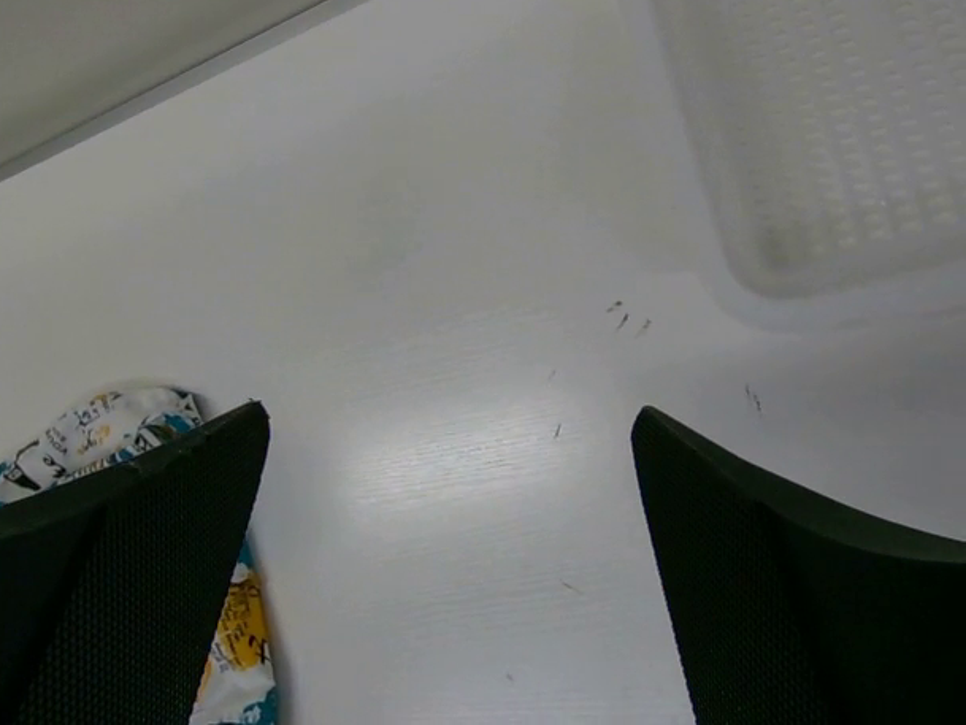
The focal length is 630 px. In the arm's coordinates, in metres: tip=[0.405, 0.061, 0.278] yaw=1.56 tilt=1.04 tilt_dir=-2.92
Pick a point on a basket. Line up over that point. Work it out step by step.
Basket: at (824, 122)
Spot straight below the gripper: (615, 421)
Error right in the picture ≈ 0.126 m
Error up in the picture ≈ 0.174 m
Picture right, in the arm's axes = (cos(yaw), sin(yaw)) = (cos(1.56), sin(1.56)) = (0.011, 1.000)
Picture up, in the arm's axes = (-sin(yaw), cos(yaw)) = (-1.000, 0.011)
Move = error right × picture right + error up × picture up = 0.126 × (0.011, 1.000) + 0.174 × (-1.000, 0.011) = (-0.173, 0.128) m
Goal = tip + move = (0.405, 0.061) + (-0.173, 0.128) = (0.232, 0.189) m
Length of the move = √((-0.173)² + 0.128²) = 0.215 m
Lined up to begin with (within 0.02 m)? 0.215 ≥ 0.02, so no
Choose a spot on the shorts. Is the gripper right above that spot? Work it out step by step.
Shorts: at (110, 424)
Spot straight below the gripper: (615, 421)
Error right in the picture ≈ -0.386 m
Error up in the picture ≈ -0.006 m
Picture right, in the arm's axes = (cos(yaw), sin(yaw)) = (cos(1.56), sin(1.56)) = (0.011, 1.000)
Picture up, in the arm's axes = (-sin(yaw), cos(yaw)) = (-1.000, 0.011)
Move = error right × picture right + error up × picture up = -0.386 × (0.011, 1.000) + (-0.006) × (-1.000, 0.011) = (0.002, -0.386) m
Goal = tip + move = (0.405, 0.061) + (0.002, -0.386) = (0.407, -0.325) m
Length of the move = √(0.002² + (-0.386)²) = 0.386 m
Lined up (within 0.02 m)? 0.386 ≥ 0.02, so no
